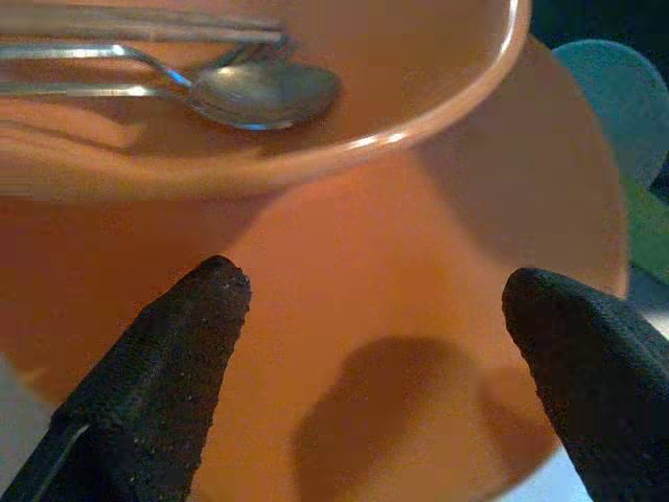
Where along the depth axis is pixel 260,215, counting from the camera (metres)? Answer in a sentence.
Pixel 260,215 lies at roughly 0.129 metres from the camera.

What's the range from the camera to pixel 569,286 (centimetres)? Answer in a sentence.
Seen from the camera, pixel 569,286 lies at a depth of 8.4 centimetres.

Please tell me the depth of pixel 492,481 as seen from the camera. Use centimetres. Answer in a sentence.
The camera is separated from pixel 492,481 by 9.4 centimetres.

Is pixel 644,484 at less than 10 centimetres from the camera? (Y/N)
Y

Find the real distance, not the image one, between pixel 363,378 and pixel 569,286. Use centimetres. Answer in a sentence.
Pixel 363,378 and pixel 569,286 sit about 5.9 centimetres from each other.

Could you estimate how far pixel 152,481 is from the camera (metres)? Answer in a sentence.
Pixel 152,481 appears at a camera distance of 0.062 metres.

